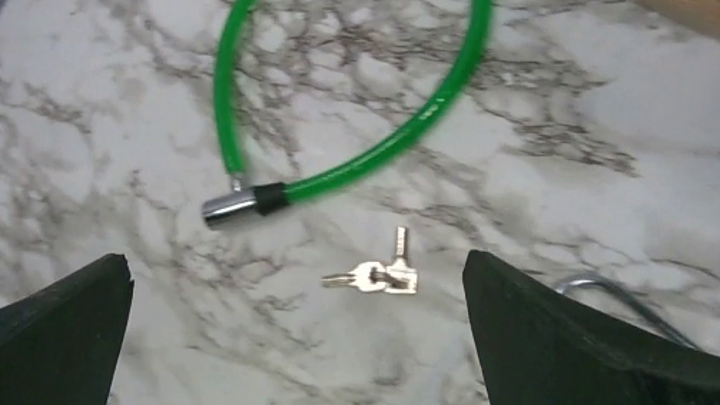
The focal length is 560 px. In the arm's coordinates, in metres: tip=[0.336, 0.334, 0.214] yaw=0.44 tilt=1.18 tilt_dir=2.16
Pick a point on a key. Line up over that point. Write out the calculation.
Key: pixel (365, 276)
Spot straight below the gripper: (426, 315)
Error right in the image ≈ -0.036 m
Error up in the image ≈ 0.025 m
Image right, in the arm's axes = (cos(yaw), sin(yaw)) = (cos(0.44), sin(0.44)) = (0.905, 0.426)
Image up, in the arm's axes = (-sin(yaw), cos(yaw)) = (-0.426, 0.905)
Move = error right * image right + error up * image up = -0.036 * (0.905, 0.426) + 0.025 * (-0.426, 0.905) = (-0.043, 0.007) m
Target = tip + move = (0.336, 0.334) + (-0.043, 0.007) = (0.293, 0.341) m
Distance to move = sqrt((-0.043)^2 + 0.007^2) = 0.044 m
Lined up already (within 0.02 m)? 0.044 >= 0.02, so no
